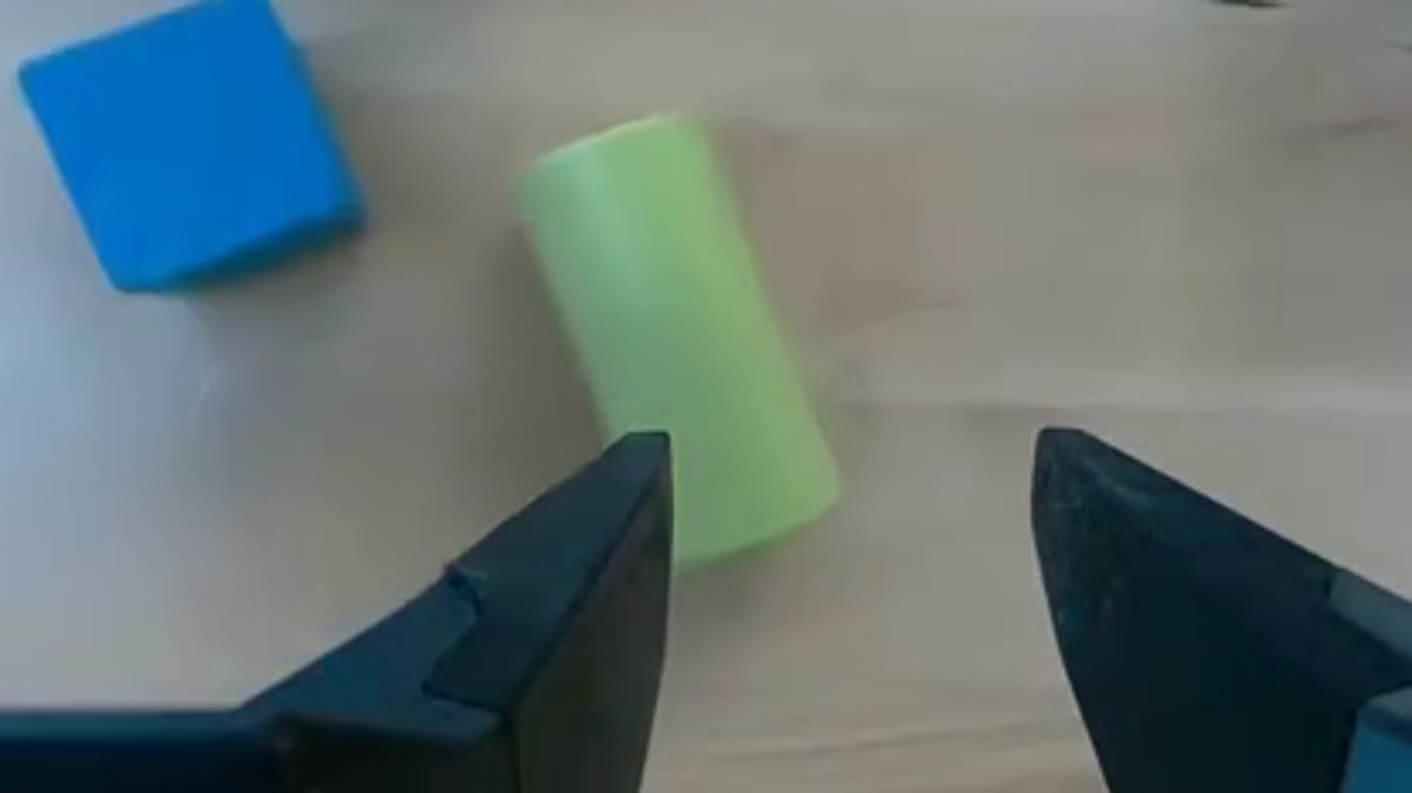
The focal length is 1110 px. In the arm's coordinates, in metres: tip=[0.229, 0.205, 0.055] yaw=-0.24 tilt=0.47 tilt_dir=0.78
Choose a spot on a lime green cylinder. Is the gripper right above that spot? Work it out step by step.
Lime green cylinder: at (678, 338)
Where the gripper would land: (757, 448)
Error right in the picture ≈ -0.011 m
Error up in the picture ≈ 0.015 m
Picture right, in the arm's axes = (cos(yaw), sin(yaw)) = (cos(-0.24), sin(-0.24)) = (0.971, -0.238)
Picture up, in the arm's axes = (-sin(yaw), cos(yaw)) = (0.238, 0.971)
Move = error right × picture right + error up × picture up = -0.011 × (0.971, -0.238) + 0.015 × (0.238, 0.971) = (-0.007, 0.017) m
New position = tip + move = (0.229, 0.205) + (-0.007, 0.017) = (0.222, 0.222) m
Length of the move = √((-0.007)² + 0.017²) = 0.018 m
Lined up (within 0.02 m)? 0.018 < 0.02, so yes
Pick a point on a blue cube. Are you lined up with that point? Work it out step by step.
Blue cube: at (188, 134)
Where the gripper would land: (757, 448)
Error right in the picture ≈ -0.073 m
Error up in the picture ≈ 0.040 m
Picture right, in the arm's axes = (cos(yaw), sin(yaw)) = (cos(-0.24), sin(-0.24)) = (0.971, -0.238)
Picture up, in the arm's axes = (-sin(yaw), cos(yaw)) = (0.238, 0.971)
Move = error right × picture right + error up × picture up = -0.073 × (0.971, -0.238) + 0.040 × (0.238, 0.971) = (-0.061, 0.056) m
New position = tip + move = (0.229, 0.205) + (-0.061, 0.056) = (0.168, 0.261) m
Length of the move = √((-0.061)² + 0.056²) = 0.083 m
Lined up (within 0.02 m)? 0.083 ≥ 0.02, so no
